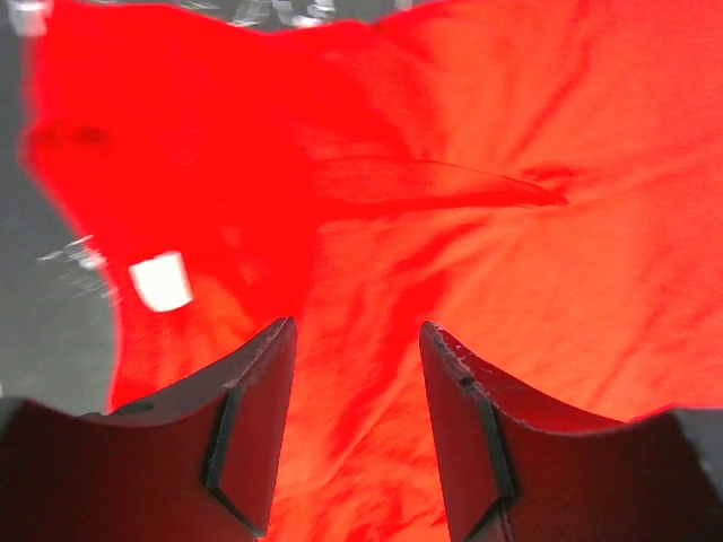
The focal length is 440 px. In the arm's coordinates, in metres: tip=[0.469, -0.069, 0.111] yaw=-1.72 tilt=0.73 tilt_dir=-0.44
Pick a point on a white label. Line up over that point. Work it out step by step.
White label: at (162, 281)
Going straight down, the gripper lands at: (317, 281)
Error right in the picture ≈ -0.078 m
Error up in the picture ≈ 0.002 m
Picture right, in the arm's axes = (cos(yaw), sin(yaw)) = (cos(-1.72), sin(-1.72)) = (-0.149, -0.989)
Picture up, in the arm's axes = (-sin(yaw), cos(yaw)) = (0.989, -0.149)
Move = error right × picture right + error up × picture up = -0.078 × (-0.149, -0.989) + 0.002 × (0.989, -0.149) = (0.014, 0.077) m
Goal = tip + move = (0.469, -0.069) + (0.014, 0.077) = (0.483, 0.008) m
Length of the move = √(0.014² + 0.077²) = 0.078 m
Lined up already (within 0.02 m)? 0.078 ≥ 0.02, so no
